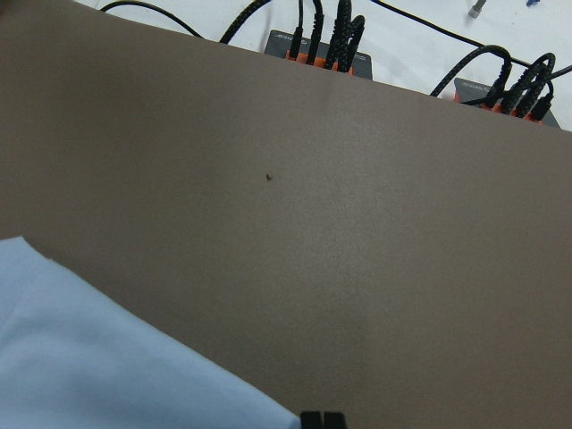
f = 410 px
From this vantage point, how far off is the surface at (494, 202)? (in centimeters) about 22.8 cm
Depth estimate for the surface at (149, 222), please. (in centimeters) about 18.9 cm
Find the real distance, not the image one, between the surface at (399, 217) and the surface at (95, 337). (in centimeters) about 15.0 cm
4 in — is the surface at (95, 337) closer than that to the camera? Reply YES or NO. NO
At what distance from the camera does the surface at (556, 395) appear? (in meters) about 0.192 m
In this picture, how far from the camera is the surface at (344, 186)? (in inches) about 8.5 in
